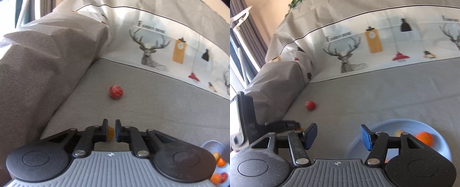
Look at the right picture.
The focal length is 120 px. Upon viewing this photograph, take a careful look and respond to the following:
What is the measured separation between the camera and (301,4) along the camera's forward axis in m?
0.507

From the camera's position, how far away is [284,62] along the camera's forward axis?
1.496ft

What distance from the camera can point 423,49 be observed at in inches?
17.55

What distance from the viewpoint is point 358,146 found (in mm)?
223

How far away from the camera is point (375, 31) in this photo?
1.605ft

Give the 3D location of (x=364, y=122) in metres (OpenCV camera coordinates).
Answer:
(0.049, 0.072, 0.294)

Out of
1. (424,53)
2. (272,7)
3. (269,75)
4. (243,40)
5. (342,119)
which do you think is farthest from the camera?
(272,7)

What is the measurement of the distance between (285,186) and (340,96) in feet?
1.235

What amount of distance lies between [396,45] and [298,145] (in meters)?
0.556

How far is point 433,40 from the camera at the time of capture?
0.421 meters

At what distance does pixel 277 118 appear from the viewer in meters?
0.357

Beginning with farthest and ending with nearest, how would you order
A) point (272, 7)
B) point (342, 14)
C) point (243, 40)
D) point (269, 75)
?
1. point (272, 7)
2. point (243, 40)
3. point (342, 14)
4. point (269, 75)

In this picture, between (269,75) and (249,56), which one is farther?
(249,56)

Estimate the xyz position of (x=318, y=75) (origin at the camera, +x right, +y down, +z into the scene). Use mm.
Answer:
(-133, -93, 599)

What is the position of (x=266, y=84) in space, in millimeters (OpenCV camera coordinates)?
(-263, -32, 347)

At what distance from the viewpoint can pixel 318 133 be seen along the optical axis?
0.309m

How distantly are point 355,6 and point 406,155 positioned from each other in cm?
59.3

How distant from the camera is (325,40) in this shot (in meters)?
0.559

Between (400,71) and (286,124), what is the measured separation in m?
0.396

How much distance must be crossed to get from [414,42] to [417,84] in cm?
26.5

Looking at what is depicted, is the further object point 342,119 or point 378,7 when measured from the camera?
point 378,7

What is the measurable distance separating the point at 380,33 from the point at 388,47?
74 mm

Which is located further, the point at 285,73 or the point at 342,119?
the point at 285,73
